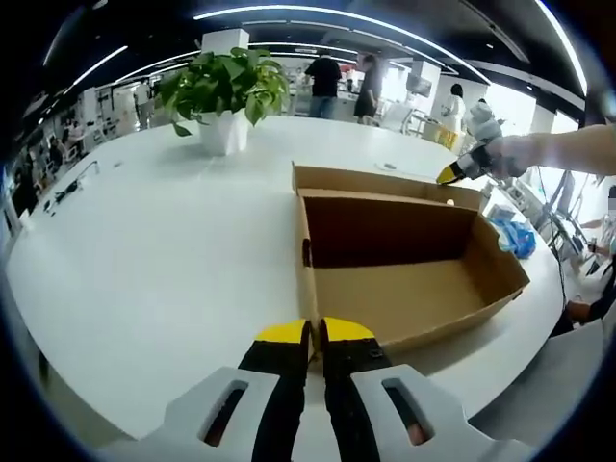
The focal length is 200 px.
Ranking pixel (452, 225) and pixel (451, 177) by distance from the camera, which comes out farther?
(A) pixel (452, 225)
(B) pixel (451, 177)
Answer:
B
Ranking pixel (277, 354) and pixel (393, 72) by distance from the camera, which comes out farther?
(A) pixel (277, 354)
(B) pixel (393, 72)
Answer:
B
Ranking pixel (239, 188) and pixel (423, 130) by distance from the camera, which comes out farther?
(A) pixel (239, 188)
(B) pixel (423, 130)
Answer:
B
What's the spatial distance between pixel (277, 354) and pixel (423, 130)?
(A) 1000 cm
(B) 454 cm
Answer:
B
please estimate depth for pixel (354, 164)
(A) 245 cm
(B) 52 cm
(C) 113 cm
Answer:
B
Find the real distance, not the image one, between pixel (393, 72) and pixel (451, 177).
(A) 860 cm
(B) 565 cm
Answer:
B
